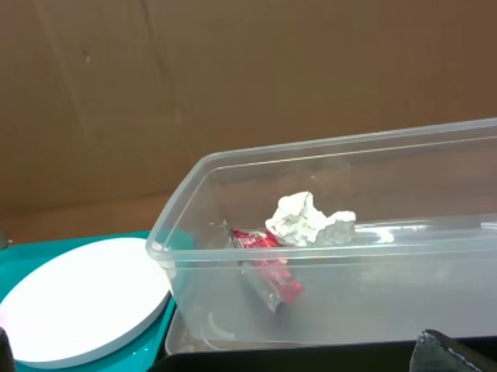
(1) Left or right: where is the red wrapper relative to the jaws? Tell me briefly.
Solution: The red wrapper lies to the gripper's right.
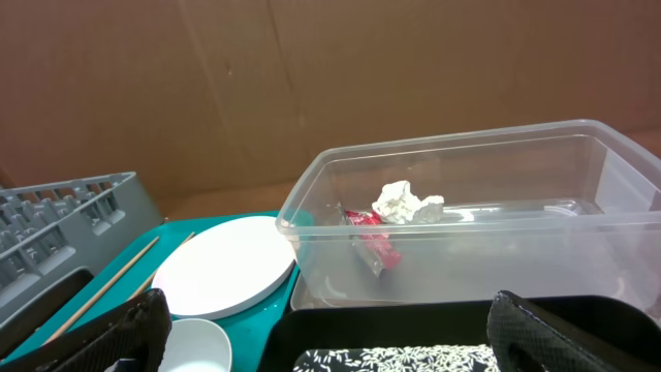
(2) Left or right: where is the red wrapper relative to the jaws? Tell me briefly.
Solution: The red wrapper lies to the gripper's right.
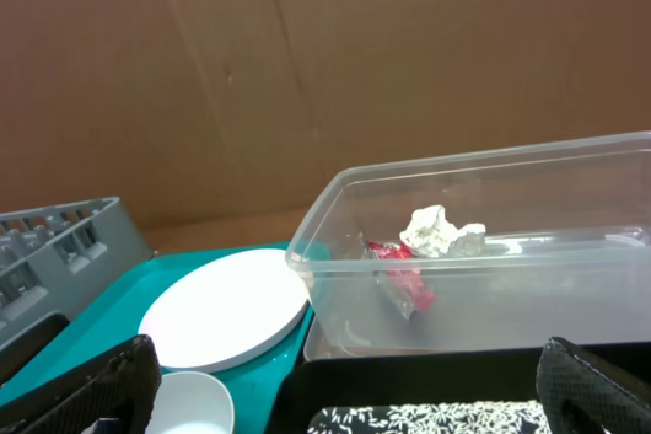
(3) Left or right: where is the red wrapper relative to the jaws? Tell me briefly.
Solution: The red wrapper lies to the gripper's right.
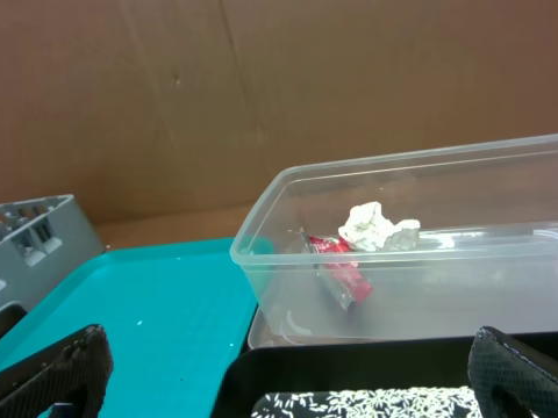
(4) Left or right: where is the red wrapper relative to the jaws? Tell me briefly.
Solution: The red wrapper lies to the gripper's right.
